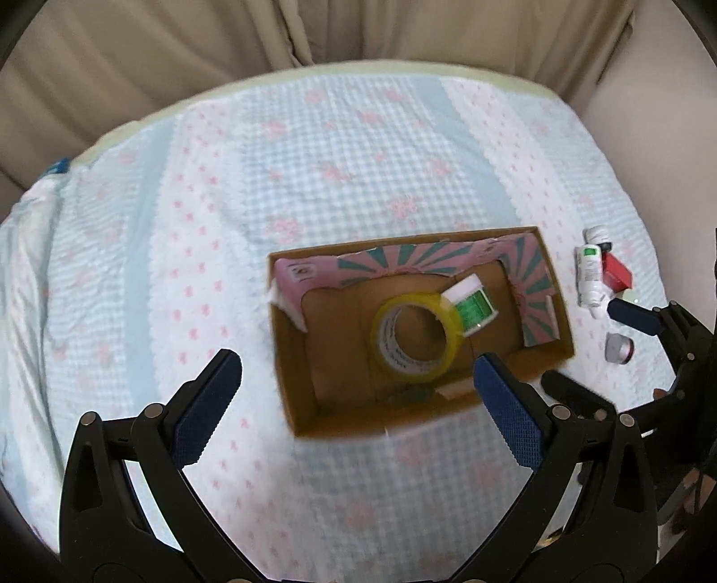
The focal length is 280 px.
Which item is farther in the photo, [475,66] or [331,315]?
[475,66]

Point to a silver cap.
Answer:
[618, 347]

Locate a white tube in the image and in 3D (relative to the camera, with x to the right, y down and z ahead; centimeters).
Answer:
(589, 278), at (39.9, -0.4, 35.6)

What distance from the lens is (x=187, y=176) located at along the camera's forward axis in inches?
15.07

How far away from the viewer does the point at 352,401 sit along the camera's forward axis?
0.987 ft

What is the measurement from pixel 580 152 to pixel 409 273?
0.66m

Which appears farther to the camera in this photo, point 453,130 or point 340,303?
point 453,130

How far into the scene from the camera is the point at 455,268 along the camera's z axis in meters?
0.34

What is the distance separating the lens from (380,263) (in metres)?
0.31

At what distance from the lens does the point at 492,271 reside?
1.200 ft

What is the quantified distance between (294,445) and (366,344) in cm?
15.3

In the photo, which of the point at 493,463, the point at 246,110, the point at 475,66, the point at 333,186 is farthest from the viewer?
the point at 475,66

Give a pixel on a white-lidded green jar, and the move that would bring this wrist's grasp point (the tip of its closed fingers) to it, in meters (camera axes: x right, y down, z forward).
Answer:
[472, 309], offset (0.126, -0.004, 0.156)

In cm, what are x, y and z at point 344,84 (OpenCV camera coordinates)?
(-2.9, -41.0, 47.3)

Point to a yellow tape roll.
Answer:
[385, 345]

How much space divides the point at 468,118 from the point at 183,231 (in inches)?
22.66

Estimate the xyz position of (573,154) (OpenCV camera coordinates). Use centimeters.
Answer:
(55.7, -32.9, 49.8)

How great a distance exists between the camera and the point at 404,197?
396 mm

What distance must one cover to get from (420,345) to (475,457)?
0.17m

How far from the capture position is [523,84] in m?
0.56

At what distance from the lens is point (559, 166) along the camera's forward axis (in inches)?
18.50

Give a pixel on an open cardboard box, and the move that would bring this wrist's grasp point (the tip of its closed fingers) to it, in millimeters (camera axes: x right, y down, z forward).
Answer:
[287,358], offset (-66, 37, 112)
